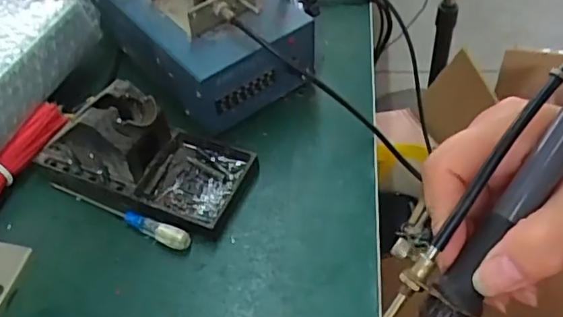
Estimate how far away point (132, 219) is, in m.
0.39
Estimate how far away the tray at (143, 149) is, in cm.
39.8
